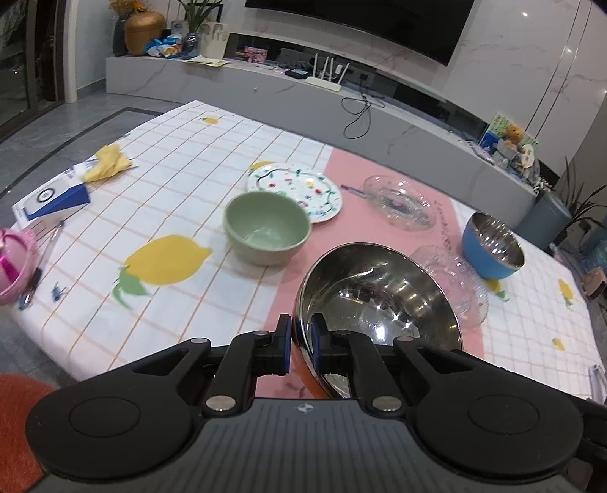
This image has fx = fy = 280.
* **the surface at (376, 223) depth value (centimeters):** 43
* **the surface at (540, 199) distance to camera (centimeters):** 123
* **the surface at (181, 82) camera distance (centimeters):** 140
